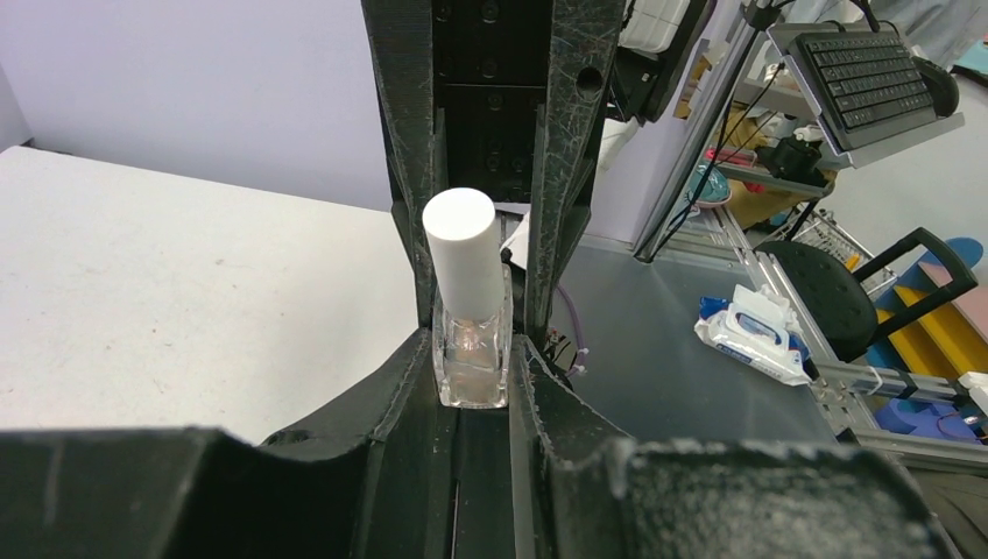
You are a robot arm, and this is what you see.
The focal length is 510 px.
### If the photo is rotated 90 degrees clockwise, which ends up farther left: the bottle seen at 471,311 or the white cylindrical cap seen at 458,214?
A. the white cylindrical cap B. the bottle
B.

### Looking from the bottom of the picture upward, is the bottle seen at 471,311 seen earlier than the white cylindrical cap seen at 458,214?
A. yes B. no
A.

